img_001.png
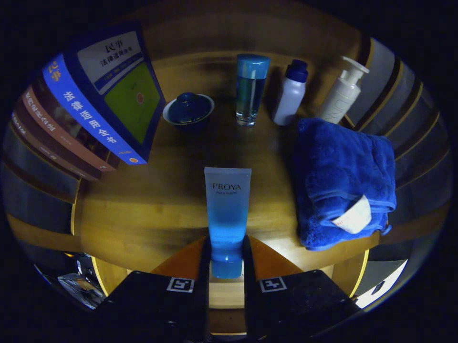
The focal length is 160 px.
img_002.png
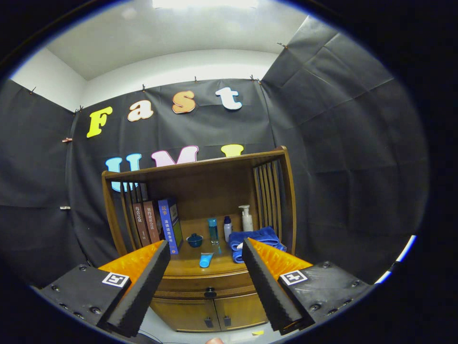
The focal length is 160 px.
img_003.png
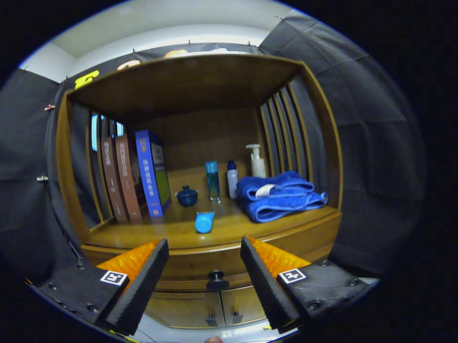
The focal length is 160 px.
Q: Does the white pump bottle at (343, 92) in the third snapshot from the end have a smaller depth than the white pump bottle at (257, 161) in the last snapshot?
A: yes
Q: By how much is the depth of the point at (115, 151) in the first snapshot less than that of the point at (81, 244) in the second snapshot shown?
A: 52.4cm
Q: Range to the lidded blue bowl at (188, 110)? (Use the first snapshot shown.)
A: roughly 19.1cm
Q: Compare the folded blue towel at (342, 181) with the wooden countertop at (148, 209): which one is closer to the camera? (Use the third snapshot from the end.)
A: the folded blue towel
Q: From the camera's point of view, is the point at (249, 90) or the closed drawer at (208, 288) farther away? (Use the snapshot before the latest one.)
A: the point at (249, 90)
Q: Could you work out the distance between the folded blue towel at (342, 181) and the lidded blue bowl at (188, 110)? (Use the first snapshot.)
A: roughly 20.6cm
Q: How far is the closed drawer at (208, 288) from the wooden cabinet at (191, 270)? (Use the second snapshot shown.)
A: roughly 8.8cm
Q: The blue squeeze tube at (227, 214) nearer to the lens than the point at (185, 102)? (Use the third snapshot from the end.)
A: yes
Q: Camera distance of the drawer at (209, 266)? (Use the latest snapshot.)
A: roughly 21.5cm
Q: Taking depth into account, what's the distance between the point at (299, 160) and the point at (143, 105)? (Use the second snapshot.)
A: roughly 140.7cm
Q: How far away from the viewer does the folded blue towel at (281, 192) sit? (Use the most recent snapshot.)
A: roughly 30.5cm
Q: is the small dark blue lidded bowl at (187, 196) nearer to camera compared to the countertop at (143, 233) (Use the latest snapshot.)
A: no
